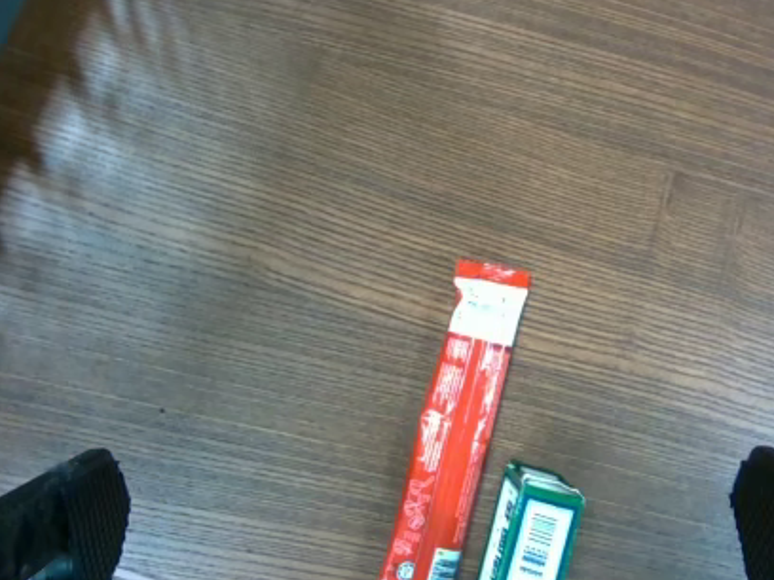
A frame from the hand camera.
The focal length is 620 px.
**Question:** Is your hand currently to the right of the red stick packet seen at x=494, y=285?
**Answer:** no

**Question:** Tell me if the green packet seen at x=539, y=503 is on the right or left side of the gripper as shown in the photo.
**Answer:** right

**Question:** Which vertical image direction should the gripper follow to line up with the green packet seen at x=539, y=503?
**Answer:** down

